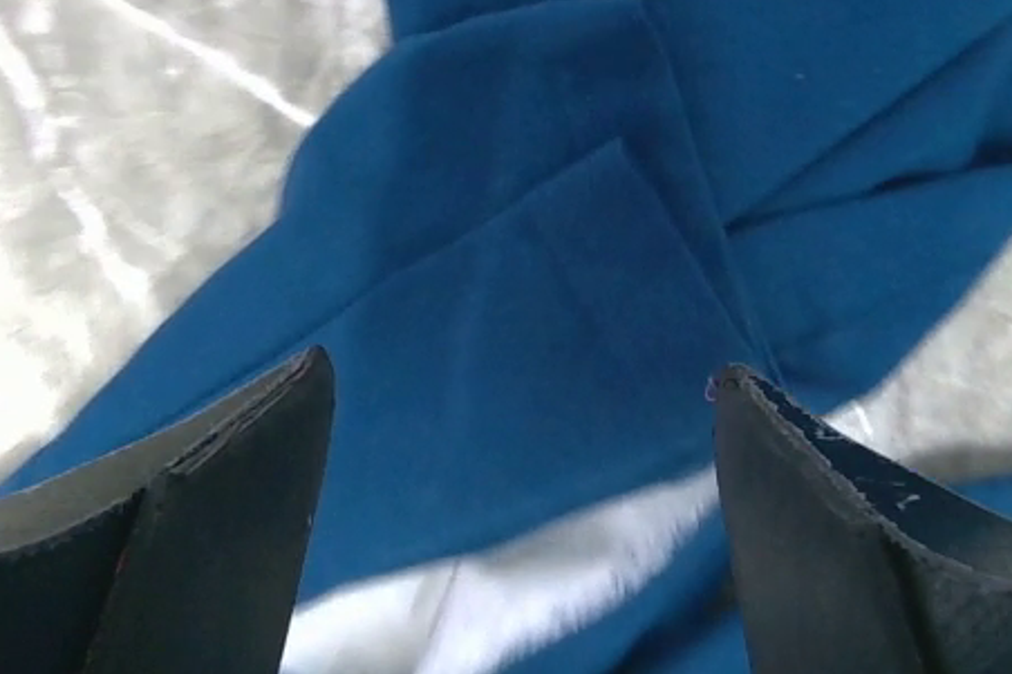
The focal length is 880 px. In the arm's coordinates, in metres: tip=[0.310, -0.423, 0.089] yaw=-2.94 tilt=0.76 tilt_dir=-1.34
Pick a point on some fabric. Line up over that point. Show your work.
Fabric: pixel (766, 14)
Going straight down, the gripper lands at: (536, 340)
Error right in the picture ≈ 0.048 m
Error up in the picture ≈ 0.069 m
Picture right, in the arm's axes = (cos(yaw), sin(yaw)) = (cos(-2.94), sin(-2.94)) = (-0.980, -0.200)
Picture up, in the arm's axes = (-sin(yaw), cos(yaw)) = (0.200, -0.980)
Move = error right × picture right + error up × picture up = 0.048 × (-0.980, -0.200) + 0.069 × (0.200, -0.980) = (-0.033, -0.077) m
Target = tip + move = (0.310, -0.423) + (-0.033, -0.077) = (0.277, -0.500) m
Length of the move = √((-0.033)² + (-0.077)²) = 0.084 m
Lined up already (within 0.02 m)? 0.084 ≥ 0.02, so no
